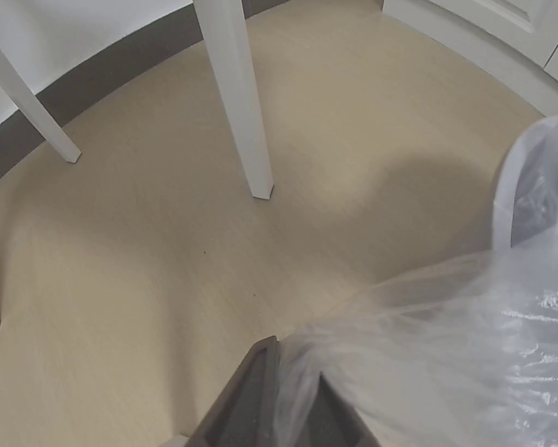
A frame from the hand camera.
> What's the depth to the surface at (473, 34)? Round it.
17 in
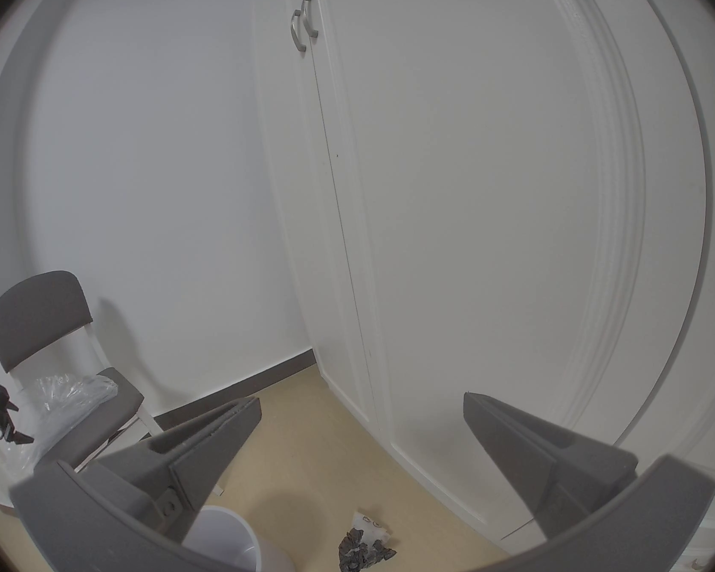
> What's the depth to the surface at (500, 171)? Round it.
5 in
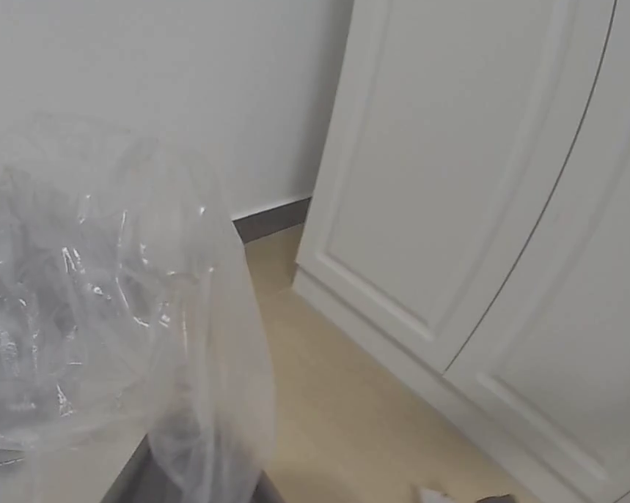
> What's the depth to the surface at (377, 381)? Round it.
31 in
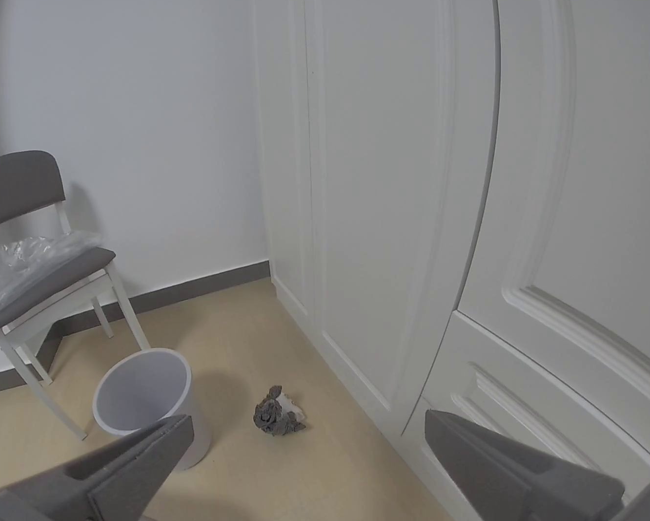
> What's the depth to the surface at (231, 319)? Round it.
38 in
